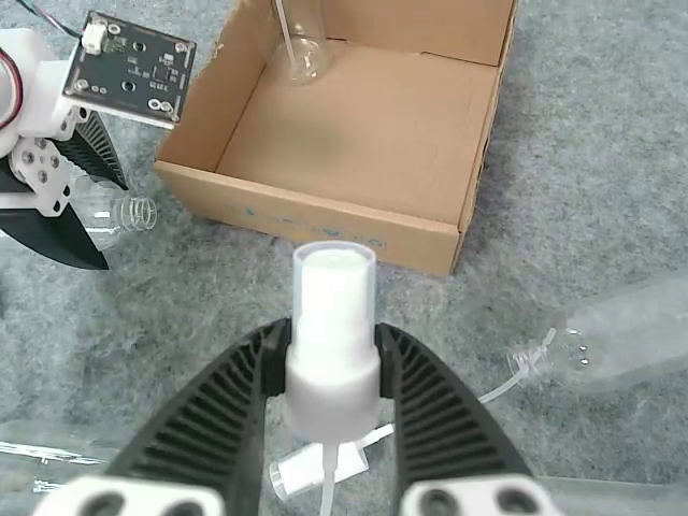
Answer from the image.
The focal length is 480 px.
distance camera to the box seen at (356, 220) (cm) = 28
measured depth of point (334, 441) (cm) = 12
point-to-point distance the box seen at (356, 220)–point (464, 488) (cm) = 21
